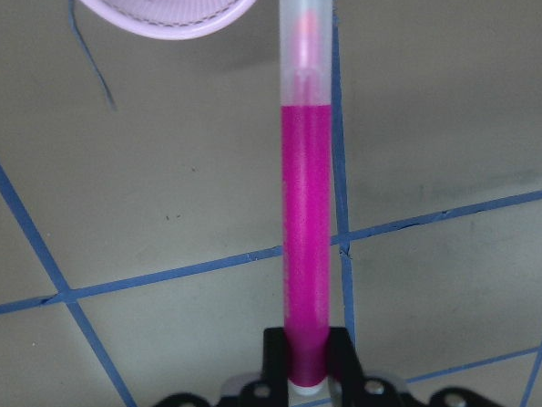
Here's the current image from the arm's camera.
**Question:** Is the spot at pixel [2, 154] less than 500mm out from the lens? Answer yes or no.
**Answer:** yes

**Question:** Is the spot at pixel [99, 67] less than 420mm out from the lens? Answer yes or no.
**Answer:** yes

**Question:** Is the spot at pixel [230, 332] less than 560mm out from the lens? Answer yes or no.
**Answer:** yes

